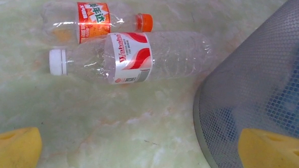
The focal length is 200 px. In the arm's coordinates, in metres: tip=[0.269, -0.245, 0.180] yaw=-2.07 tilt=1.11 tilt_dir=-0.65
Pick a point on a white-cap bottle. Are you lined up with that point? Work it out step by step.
White-cap bottle: pixel (132, 58)
Going straight down, the gripper lands at: (98, 163)
Offset right in the image ≈ 0.020 m
Offset up in the image ≈ 0.110 m
Image right, in the arm's axes = (cos(yaw), sin(yaw)) = (cos(-2.07), sin(-2.07)) = (-0.479, -0.878)
Image up, in the arm's axes = (-sin(yaw), cos(yaw)) = (0.878, -0.479)
Move = offset right × image right + offset up × image up = 0.020 × (-0.479, -0.878) + 0.110 × (0.878, -0.479) = (0.087, -0.070) m
Goal = tip + move = (0.269, -0.245) + (0.087, -0.070) = (0.356, -0.315) m
Length of the move = √(0.087² + (-0.070)²) = 0.112 m
Lined up (within 0.02 m)? 0.112 ≥ 0.02, so no
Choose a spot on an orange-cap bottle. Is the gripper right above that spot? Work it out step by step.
Orange-cap bottle: pixel (91, 23)
Going straight down, the gripper lands at: (98, 163)
Offset right in the image ≈ -0.035 m
Offset up in the image ≈ 0.159 m
Image right, in the arm's axes = (cos(yaw), sin(yaw)) = (cos(-2.07), sin(-2.07)) = (-0.479, -0.878)
Image up, in the arm's axes = (-sin(yaw), cos(yaw)) = (0.878, -0.479)
Move = offset right × image right + offset up × image up = -0.035 × (-0.479, -0.878) + 0.159 × (0.878, -0.479) = (0.156, -0.045) m
Goal = tip + move = (0.269, -0.245) + (0.156, -0.045) = (0.425, -0.290) m
Length of the move = √(0.156² + (-0.045)²) = 0.162 m
Lined up (within 0.02 m)? 0.162 ≥ 0.02, so no
